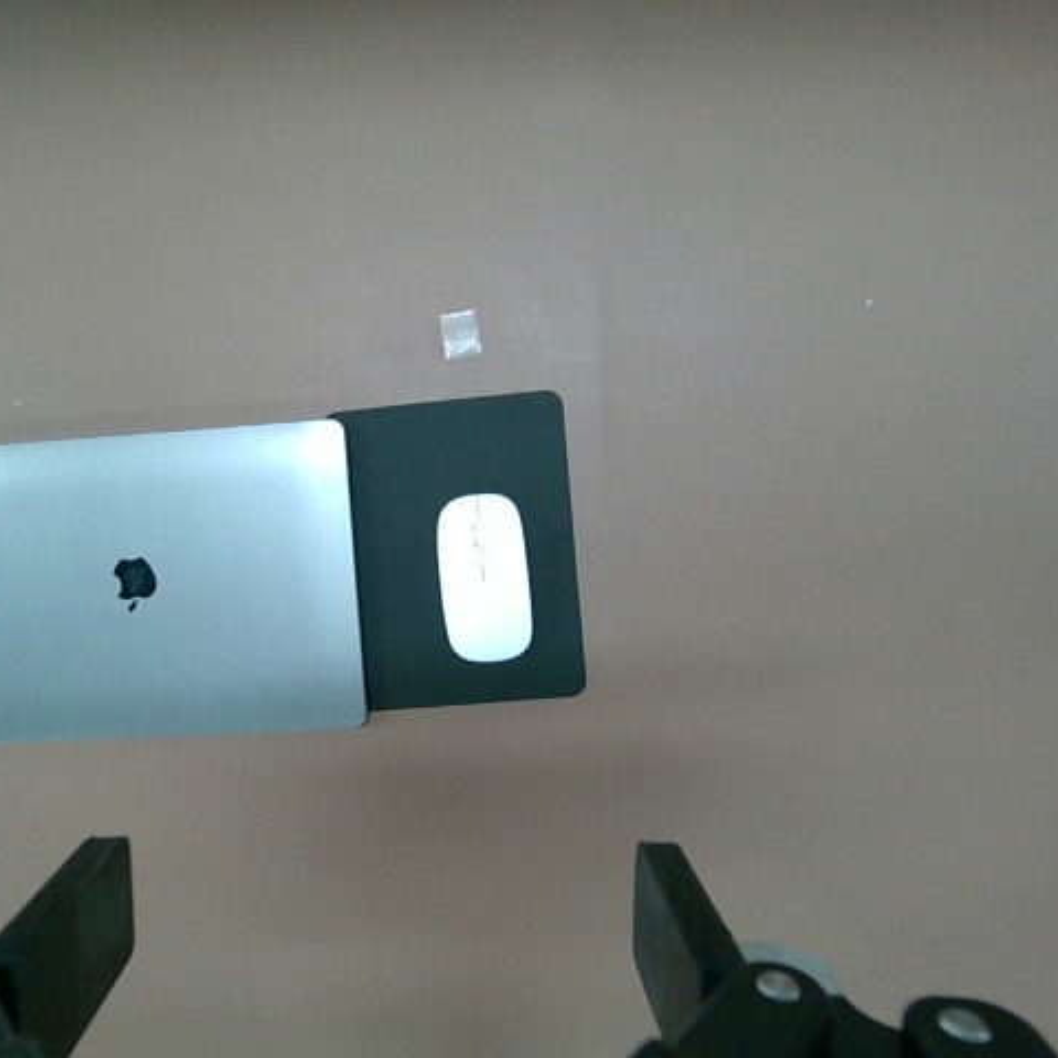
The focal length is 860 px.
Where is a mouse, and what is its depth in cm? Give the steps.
Position in the image: (483, 571)
Endpoints: (474, 493), (493, 662)
Span in pixels = sqrt((493 - 474)**2 + (662 - 493)**2) = 170 px
Real span ~ 11.5 cm
Distance = focal length * real span / span in pixels = 860 * 11.5 / 170 = 58.2 cm
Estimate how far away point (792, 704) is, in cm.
57.0
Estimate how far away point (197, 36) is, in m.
0.567
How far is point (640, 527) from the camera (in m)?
0.569
